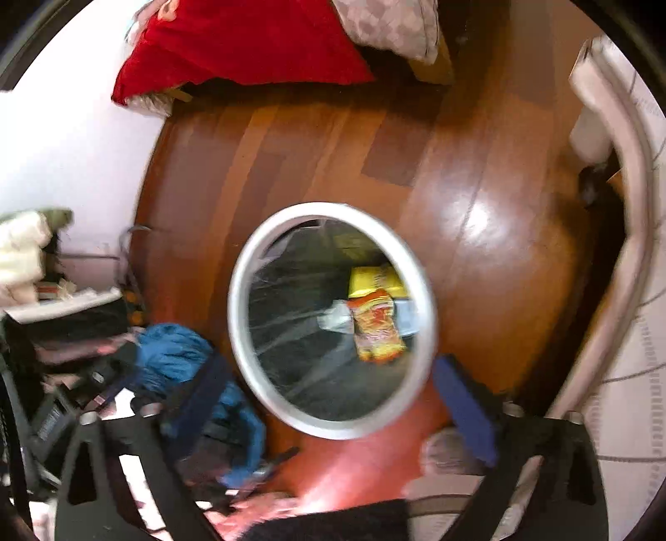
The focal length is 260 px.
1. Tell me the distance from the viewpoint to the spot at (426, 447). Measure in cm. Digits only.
39.9
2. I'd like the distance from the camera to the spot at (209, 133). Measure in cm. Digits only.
83.0
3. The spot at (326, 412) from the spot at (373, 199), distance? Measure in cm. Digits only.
39.2
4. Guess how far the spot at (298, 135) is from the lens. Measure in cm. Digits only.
58.8
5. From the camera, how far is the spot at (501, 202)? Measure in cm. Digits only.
36.1
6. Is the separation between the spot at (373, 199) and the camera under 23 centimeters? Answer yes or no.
no
